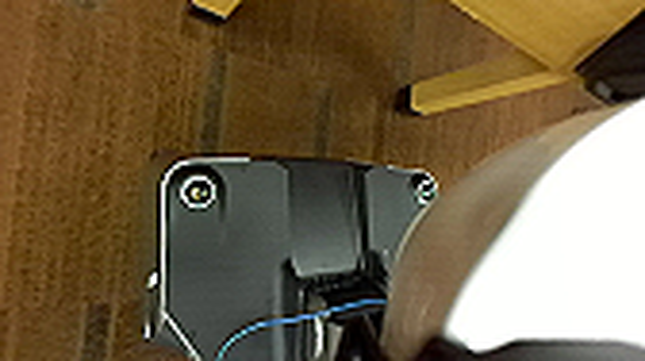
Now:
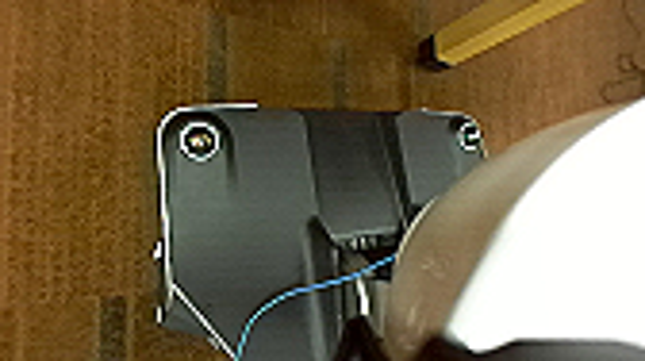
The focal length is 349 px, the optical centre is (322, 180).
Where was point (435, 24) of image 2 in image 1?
[415, 74]
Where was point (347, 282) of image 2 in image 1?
[307, 320]
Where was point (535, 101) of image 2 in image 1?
[494, 147]
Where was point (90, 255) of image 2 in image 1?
[81, 265]
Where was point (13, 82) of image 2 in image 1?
[25, 104]
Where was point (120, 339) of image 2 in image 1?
[102, 341]
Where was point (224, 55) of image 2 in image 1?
[221, 89]
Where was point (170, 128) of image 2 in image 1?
[173, 181]
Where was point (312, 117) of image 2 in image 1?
[295, 168]
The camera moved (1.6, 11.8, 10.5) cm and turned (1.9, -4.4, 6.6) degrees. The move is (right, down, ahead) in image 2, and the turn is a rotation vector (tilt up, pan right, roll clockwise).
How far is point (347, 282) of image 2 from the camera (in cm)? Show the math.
Match in image 1: (307, 320)
Lens distortion: small
Corrected for the turn = (307, 320) rotated by (-1.9, 4.4, -6.6) degrees = (351, 333)
Shift in y = 333 - 282 = 51 px
Pixels from centre = 333 - 180 = 153 px
Depth = (focal length × move down - pixels from centre × move ahead) / shift = (349 × 11.8 - 153 × 10.5) / 51 = (4118.2 - 1606.5) / 51 = 2511.7 / 51 = 49.2 cm
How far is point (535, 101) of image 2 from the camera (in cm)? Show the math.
Match in image 1: (494, 147)
Lens distortion: small
Corrected for the turn = (494, 147) rotated by (-1.9, 4.4, -6.6) degrees = (523, 136)
Shift in y = 136 - 101 = 35 px
Pixels from centre = 136 - 180 = -44 px
Depth = (focal length × move down - pixels from centre × move ahead) / shift = (349 × 11.8 - (-44) × 10.5) / 35 = (4118.2 - (-462)) / 35 = 4580.2 / 35 = 130.9 cm
